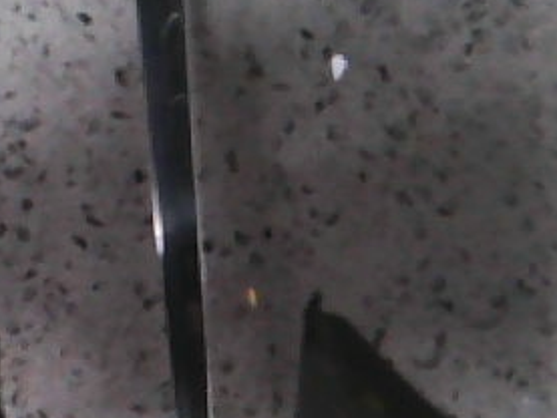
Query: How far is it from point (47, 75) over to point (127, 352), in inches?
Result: 1.7 inches.
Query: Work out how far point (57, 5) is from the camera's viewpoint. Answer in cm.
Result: 13.9 centimetres.
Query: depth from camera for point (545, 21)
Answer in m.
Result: 0.155 metres.
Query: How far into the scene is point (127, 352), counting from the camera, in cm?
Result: 15.1 centimetres.
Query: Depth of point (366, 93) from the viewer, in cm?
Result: 15.1 centimetres.
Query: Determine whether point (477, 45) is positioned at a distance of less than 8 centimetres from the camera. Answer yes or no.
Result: No.
